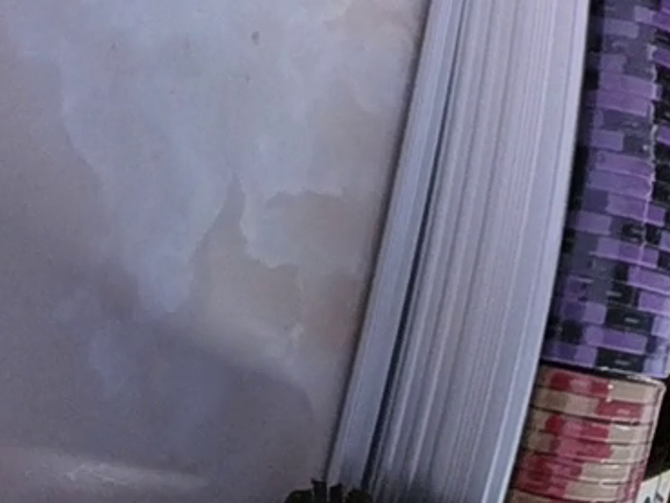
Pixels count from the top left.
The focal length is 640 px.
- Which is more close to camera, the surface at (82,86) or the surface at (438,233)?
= surface at (82,86)
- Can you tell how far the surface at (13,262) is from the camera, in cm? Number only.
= 6.9
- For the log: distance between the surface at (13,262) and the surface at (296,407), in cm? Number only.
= 5.2
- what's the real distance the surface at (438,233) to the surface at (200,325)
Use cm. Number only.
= 3.9
